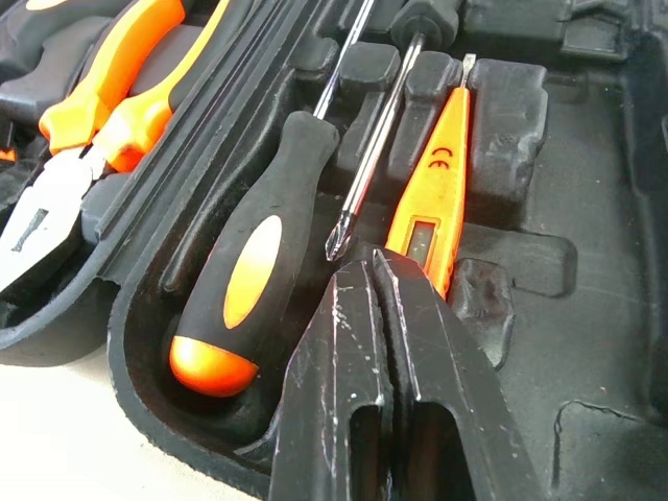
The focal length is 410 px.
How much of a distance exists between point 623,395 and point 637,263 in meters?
0.037

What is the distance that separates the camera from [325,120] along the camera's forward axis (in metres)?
0.127

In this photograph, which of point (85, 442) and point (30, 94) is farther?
point (30, 94)

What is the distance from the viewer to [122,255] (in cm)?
10.5

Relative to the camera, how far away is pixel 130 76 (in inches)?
6.11

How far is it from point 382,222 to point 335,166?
0.022 meters

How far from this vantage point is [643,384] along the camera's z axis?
9.8cm

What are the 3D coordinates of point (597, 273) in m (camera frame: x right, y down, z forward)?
(0.072, 0.006, 0.113)

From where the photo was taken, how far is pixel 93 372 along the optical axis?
10.9cm

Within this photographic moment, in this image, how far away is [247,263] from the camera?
0.329 feet

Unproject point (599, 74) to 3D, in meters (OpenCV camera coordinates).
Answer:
(0.095, -0.063, 0.147)

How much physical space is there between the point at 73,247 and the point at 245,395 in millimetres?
68

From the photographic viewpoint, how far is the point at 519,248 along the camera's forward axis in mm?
119

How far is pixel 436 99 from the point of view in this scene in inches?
5.11

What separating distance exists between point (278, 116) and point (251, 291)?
65 mm

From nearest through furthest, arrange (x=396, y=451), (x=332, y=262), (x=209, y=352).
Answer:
(x=396, y=451)
(x=209, y=352)
(x=332, y=262)

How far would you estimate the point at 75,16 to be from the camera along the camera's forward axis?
17.1 centimetres

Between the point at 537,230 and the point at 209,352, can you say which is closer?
the point at 209,352

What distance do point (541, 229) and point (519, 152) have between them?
0.024 meters

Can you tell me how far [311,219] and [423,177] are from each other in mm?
34

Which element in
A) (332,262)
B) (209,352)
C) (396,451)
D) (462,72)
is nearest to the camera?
(396,451)

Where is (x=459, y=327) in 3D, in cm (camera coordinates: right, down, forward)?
(2.0, 1.2, 6.7)
